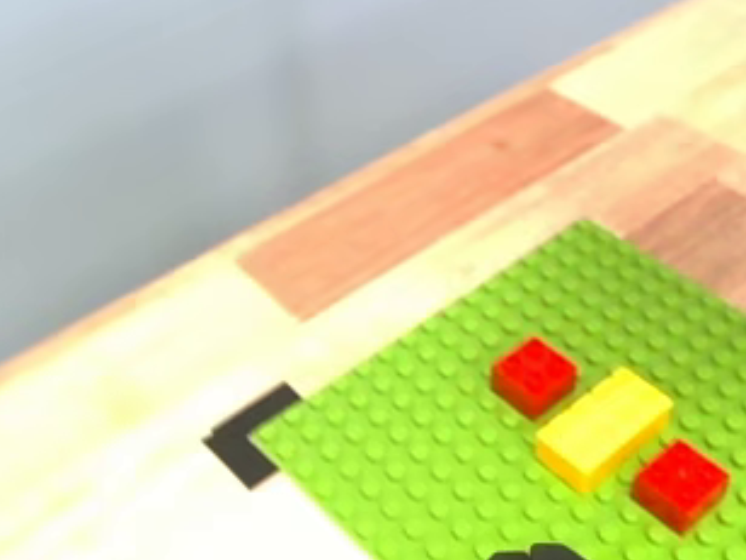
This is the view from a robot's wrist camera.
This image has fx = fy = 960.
Prompt: Determine the physical width of the yellow brick at (626,413).
Response: That'd be about 3.8 cm.

Prompt: I want to know how far the yellow brick at (626,413) is from the camera.
Response: Depth: 47.3 cm.

